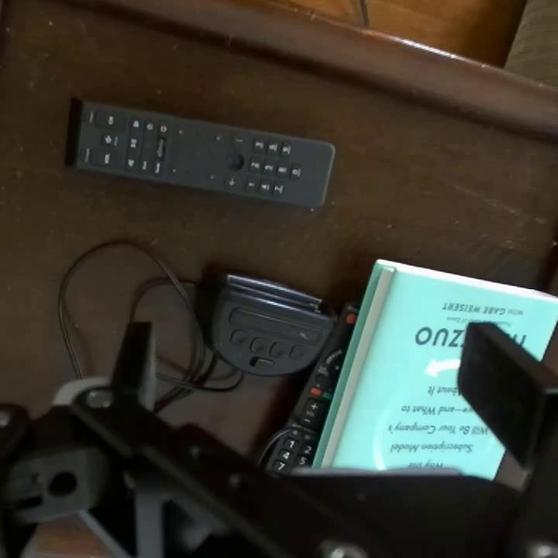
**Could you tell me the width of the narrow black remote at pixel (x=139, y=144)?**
1.7 inches

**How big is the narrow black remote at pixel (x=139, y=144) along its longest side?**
7.0 inches

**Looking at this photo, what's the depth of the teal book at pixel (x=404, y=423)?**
16.7 inches

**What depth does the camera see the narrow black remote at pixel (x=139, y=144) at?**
14.8 inches

